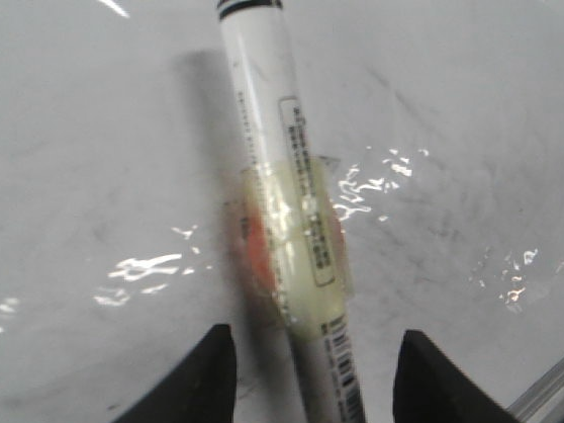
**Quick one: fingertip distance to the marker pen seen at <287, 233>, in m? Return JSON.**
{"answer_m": 0.032}

